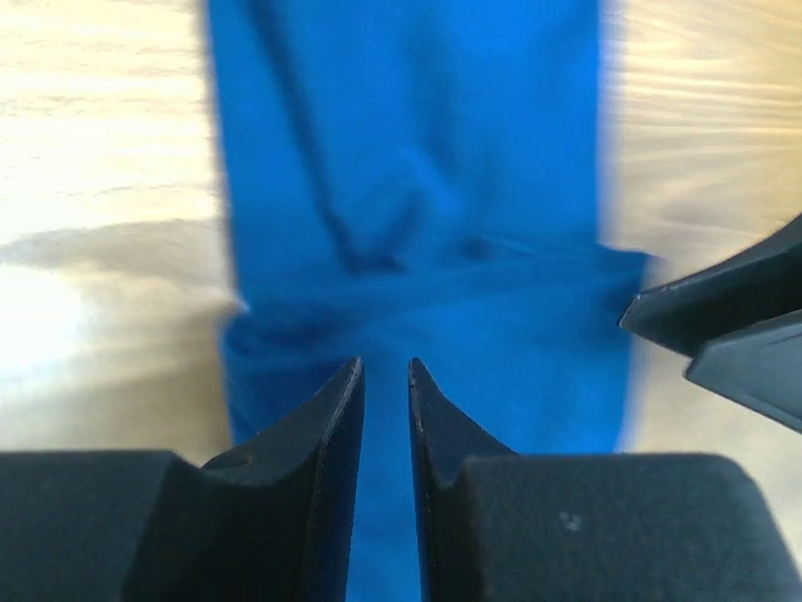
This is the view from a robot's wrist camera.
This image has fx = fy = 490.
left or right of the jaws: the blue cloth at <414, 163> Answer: Right.
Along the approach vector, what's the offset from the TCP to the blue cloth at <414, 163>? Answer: Roughly 0.090 meters.
